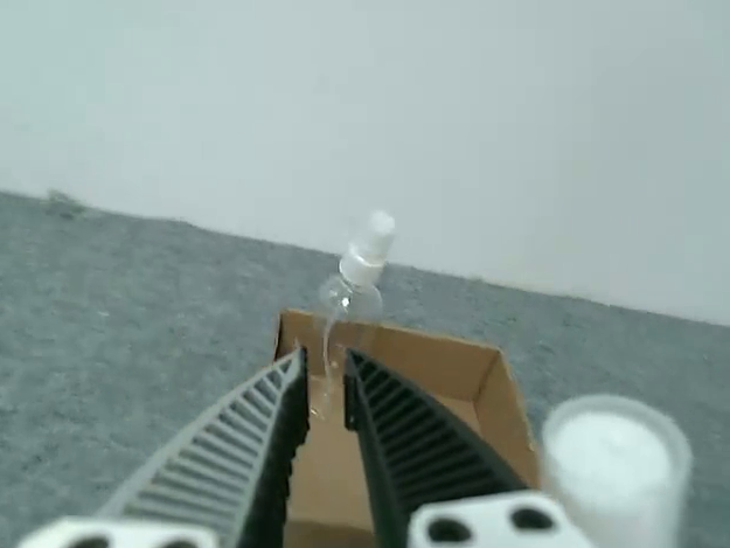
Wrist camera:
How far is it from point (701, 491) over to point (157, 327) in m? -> approximately 0.359 metres
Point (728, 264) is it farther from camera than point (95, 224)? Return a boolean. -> true
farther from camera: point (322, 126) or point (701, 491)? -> point (322, 126)
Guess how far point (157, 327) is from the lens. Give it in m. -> approximately 0.341 metres
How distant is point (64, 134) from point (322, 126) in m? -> approximately 0.236 metres
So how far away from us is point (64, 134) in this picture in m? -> approximately 0.484 metres
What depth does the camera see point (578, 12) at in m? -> approximately 0.424 metres
